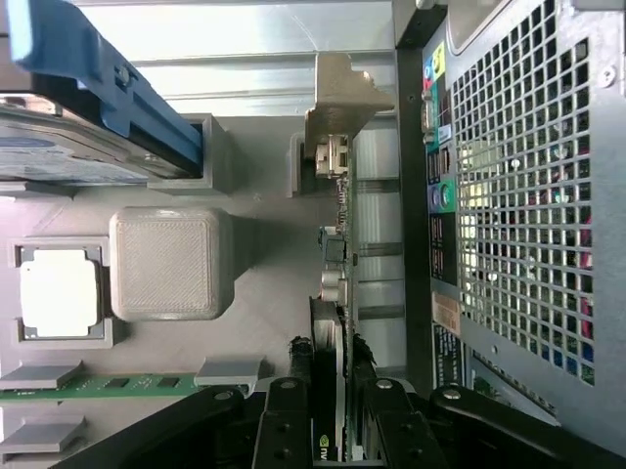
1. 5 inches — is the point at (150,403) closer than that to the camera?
No.
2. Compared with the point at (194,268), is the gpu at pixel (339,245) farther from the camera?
Yes.
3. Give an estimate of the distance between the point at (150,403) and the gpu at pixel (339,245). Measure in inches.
~6.7 inches.
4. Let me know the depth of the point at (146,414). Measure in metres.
~0.237 metres.
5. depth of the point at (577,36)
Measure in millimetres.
~101 millimetres.
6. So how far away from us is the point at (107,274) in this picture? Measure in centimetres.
~22.5 centimetres.
